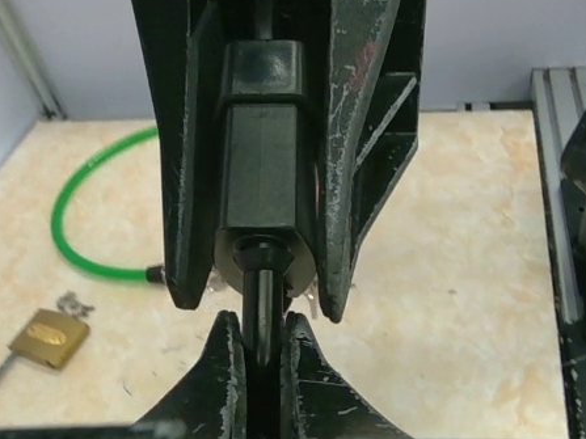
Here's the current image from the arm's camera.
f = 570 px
the spot at (277,45) camera distance: 14 centimeters
the spot at (451,290) depth: 52 centimeters
nearer to lens (the spot at (29,333) / the spot at (223,209)): the spot at (223,209)
front-most of the spot at (243,193), the spot at (468,270): the spot at (243,193)
the spot at (29,333) to the spot at (277,45) dist: 50 centimeters
estimated 3D distance, the spot at (451,290) to the spot at (243,193): 43 centimeters
